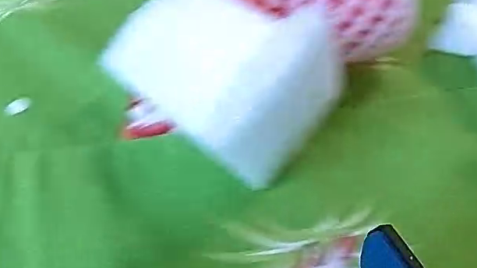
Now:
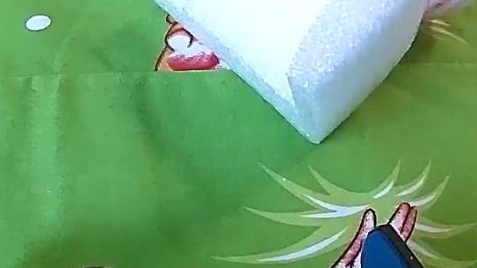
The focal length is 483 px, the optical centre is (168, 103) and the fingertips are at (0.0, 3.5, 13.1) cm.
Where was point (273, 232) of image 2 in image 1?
out of view
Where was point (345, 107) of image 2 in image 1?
[282, 155]
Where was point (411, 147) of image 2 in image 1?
[352, 182]
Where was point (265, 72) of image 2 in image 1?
[201, 134]
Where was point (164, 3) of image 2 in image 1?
[120, 79]
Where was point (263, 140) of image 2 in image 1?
[211, 192]
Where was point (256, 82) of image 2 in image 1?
[198, 143]
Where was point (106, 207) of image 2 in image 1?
[77, 260]
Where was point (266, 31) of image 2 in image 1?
[198, 99]
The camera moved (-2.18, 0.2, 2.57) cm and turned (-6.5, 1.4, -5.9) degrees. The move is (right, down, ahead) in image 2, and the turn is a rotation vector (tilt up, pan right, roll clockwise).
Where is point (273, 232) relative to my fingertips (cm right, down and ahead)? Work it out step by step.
Match in image 1: out of view, so can't triangulate
Depth by eye ≈ 13.6 cm
Right of the camera ≈ 3.1 cm
Down from the camera ≈ 3.8 cm
From the fingertips = (right, down, depth) − fingertips = (3.1, 3.8, 13.6) − (0.0, 3.5, 13.1) = (3.1, 0.3, 0.5) cm
Between the fingers? maybe
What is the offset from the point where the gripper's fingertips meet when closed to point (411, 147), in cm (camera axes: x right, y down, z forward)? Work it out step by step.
Match in image 1: (352, 182)
Lens distortion: too large to triangulate
Depth by eye ≈ 15.7 cm
Right of the camera ≈ 8.7 cm
Down from the camera ≈ 1.6 cm
From the fingertips = (right, down, depth) − fingertips = (8.7, 1.6, 15.7) − (0.0, 3.5, 13.1) = (8.7, -1.9, 2.6) cm
Between the fingers? no
